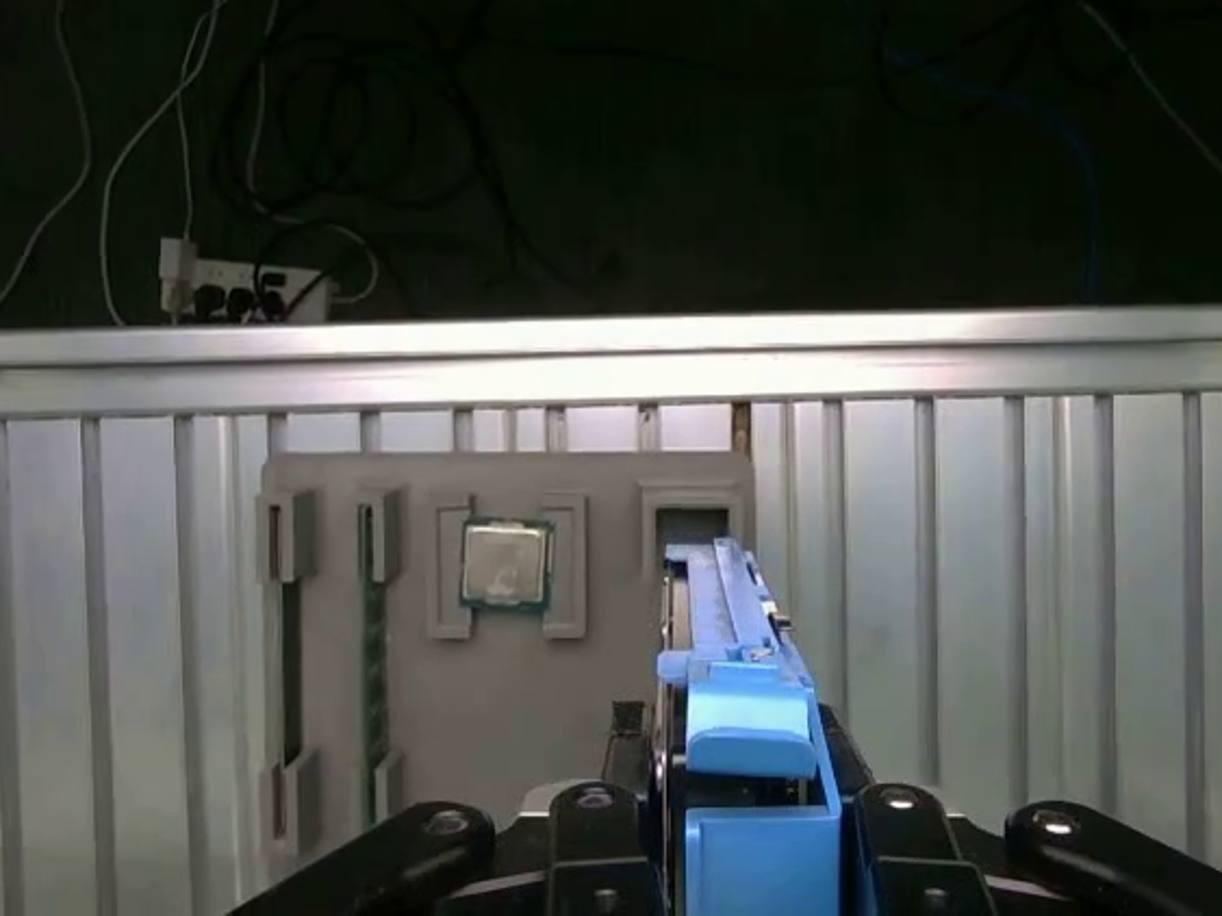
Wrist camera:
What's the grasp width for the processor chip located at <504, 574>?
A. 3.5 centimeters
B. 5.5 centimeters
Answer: A
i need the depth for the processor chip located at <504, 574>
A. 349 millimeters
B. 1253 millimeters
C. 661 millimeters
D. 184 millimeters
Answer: A
